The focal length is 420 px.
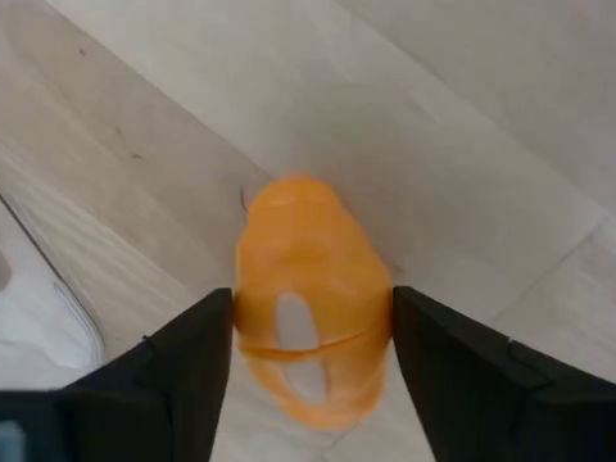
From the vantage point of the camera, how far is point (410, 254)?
0.123 m

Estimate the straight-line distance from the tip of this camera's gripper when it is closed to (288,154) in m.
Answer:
0.042

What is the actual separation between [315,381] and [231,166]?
63 millimetres

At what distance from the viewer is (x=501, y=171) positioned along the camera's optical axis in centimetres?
11.4

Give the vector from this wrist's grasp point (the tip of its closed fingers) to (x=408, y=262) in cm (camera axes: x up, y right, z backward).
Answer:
(1.0, 2.8, -1.4)

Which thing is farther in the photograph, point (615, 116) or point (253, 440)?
point (253, 440)

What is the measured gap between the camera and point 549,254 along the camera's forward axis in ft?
0.391

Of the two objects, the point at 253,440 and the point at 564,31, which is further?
the point at 253,440

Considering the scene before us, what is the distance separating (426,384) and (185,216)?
0.267 feet

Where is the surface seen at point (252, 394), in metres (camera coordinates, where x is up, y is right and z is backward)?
(-0.057, -0.020, -0.142)

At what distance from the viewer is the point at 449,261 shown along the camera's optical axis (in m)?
0.122

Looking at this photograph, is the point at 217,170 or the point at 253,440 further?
the point at 253,440

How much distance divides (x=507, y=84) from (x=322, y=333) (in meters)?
0.077

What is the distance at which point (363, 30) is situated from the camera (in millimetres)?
107

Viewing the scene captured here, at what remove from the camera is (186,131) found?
118mm

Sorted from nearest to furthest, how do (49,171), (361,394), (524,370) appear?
(524,370), (361,394), (49,171)

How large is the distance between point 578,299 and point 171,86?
129 mm

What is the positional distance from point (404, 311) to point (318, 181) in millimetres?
43

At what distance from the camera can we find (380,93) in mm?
111

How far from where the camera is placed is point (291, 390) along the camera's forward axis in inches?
3.96

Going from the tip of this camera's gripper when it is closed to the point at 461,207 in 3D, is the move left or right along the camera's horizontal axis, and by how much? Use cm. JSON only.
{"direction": "right", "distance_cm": 4.1}

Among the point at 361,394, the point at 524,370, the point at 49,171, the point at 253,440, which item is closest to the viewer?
the point at 524,370

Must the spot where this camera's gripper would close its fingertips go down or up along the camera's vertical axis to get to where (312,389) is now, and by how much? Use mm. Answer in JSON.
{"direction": "down", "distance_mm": 19}

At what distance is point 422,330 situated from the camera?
0.288ft

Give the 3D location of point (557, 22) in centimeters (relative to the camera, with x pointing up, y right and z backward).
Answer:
(5.0, 5.9, -10.4)

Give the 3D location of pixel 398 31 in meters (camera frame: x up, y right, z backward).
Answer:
(0.050, 0.022, -0.107)
